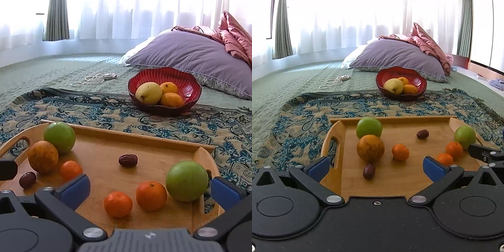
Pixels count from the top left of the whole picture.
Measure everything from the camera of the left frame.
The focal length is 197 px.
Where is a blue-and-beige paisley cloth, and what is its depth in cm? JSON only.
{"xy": [245, 140], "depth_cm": 44.1}
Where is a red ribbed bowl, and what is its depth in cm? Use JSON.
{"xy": [193, 88], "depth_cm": 58.4}
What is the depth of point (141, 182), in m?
0.30
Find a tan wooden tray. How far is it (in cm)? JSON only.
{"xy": [164, 149], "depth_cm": 37.7}
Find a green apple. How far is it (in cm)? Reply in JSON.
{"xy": [186, 181], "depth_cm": 24.4}
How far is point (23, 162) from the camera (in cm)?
29.6
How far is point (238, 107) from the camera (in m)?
0.67
